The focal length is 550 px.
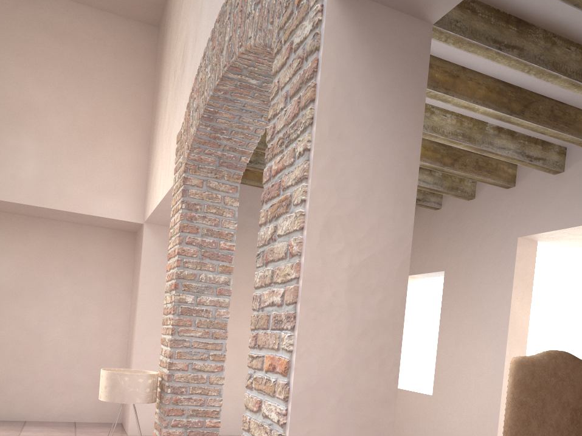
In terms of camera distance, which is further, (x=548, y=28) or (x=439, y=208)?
(x=439, y=208)

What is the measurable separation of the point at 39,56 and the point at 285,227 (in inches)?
197

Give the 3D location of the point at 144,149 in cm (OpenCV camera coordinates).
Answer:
(-152, -67, 621)

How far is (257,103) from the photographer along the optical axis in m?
3.40

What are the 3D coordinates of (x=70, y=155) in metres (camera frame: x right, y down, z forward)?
(-2.19, -0.57, 5.93)

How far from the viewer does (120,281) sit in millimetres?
6522

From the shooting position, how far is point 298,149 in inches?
74.1

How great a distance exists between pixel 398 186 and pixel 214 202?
7.40 ft

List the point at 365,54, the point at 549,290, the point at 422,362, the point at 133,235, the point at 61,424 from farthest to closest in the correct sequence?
1. the point at 422,362
2. the point at 549,290
3. the point at 133,235
4. the point at 61,424
5. the point at 365,54

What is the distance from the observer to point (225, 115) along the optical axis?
3541 mm

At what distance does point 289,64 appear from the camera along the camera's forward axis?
7.00ft

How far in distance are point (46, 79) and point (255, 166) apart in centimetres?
229

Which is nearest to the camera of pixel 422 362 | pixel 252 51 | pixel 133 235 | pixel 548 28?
pixel 252 51

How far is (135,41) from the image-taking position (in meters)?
6.38

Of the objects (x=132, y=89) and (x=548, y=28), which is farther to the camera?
(x=132, y=89)

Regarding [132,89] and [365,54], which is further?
[132,89]

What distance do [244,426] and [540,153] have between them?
357cm

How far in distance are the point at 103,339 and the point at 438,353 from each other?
379 cm

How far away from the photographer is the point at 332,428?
1667 mm

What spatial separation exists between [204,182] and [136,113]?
262cm

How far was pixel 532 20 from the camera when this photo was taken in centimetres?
314

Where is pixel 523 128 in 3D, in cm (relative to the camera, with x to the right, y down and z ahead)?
(156, -58, 390)

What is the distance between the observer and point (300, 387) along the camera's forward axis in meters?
1.65
